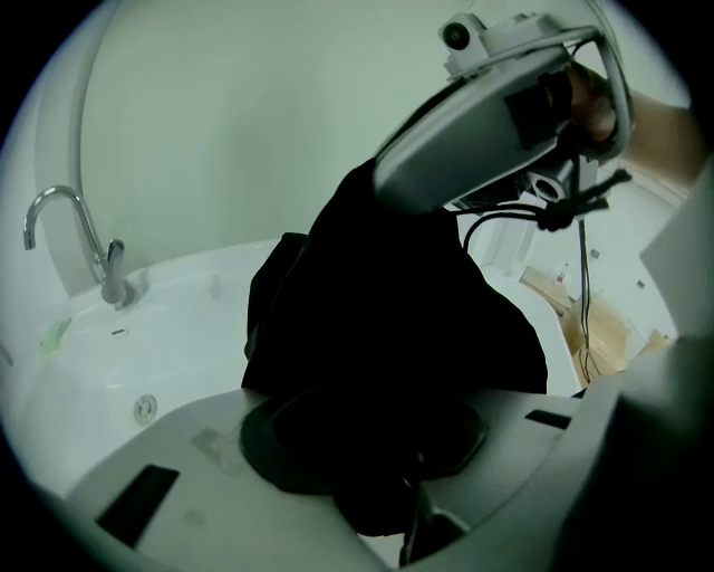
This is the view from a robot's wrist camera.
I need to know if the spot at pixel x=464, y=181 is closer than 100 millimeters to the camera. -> Yes.
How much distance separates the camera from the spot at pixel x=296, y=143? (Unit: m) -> 0.356 meters.
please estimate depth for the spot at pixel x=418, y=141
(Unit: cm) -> 4.4 centimeters.
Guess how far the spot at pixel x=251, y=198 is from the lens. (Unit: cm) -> 37.4 centimeters.
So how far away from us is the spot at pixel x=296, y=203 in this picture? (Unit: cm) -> 44.1 centimeters.
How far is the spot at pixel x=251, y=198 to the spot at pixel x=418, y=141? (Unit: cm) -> 48.3 centimeters.
